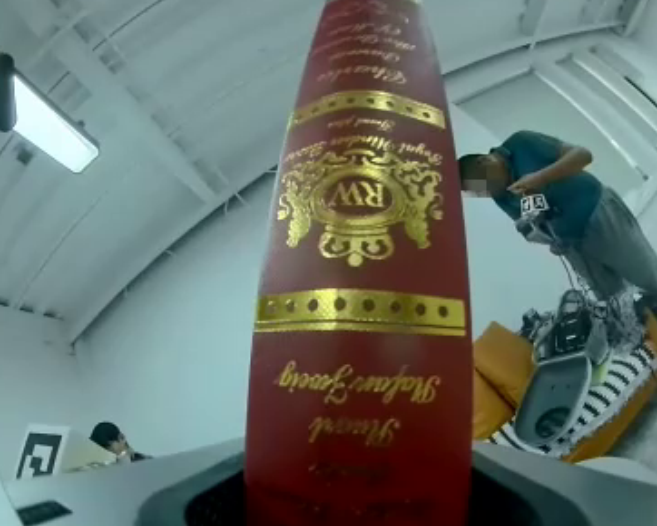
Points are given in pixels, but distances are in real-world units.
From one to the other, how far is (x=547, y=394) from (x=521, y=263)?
975mm

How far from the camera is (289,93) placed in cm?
194.9

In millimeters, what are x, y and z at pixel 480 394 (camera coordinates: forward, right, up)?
(1167, 778, -672)

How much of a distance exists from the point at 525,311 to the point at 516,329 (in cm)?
14.4

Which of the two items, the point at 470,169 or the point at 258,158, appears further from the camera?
the point at 258,158

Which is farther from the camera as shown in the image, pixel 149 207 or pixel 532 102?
pixel 532 102

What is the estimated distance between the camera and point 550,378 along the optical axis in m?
0.936

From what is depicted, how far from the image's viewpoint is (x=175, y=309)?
2.020 meters

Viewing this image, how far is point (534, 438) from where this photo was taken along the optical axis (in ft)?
2.507

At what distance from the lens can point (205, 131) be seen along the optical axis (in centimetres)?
182.5

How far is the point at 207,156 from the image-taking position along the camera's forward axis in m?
1.976

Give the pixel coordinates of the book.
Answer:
(356,350)

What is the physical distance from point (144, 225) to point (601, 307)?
3065 millimetres

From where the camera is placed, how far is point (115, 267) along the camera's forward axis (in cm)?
209.8

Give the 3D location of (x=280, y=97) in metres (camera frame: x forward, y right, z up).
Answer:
(1.938, -0.379, 1.253)

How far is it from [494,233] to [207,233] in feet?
7.251

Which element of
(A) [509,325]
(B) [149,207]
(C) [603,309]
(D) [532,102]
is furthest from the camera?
(D) [532,102]

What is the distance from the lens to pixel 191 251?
2176mm
